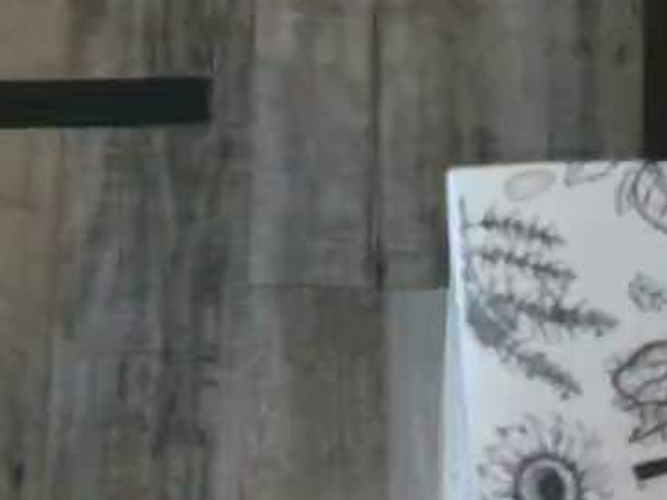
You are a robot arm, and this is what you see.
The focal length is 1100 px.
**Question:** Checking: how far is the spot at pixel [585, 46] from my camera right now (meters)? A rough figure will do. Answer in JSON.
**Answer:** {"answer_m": 0.43}

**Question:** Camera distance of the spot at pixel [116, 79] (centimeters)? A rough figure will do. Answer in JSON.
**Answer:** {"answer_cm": 43}

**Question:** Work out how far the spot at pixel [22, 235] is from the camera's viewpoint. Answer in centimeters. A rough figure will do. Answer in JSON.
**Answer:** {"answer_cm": 43}

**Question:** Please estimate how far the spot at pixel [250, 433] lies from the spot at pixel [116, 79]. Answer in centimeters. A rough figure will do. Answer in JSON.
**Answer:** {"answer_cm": 14}

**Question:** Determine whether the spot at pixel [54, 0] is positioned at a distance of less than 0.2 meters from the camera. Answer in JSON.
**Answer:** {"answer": false}

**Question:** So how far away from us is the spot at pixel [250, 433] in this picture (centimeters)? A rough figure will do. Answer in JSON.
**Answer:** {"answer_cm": 41}

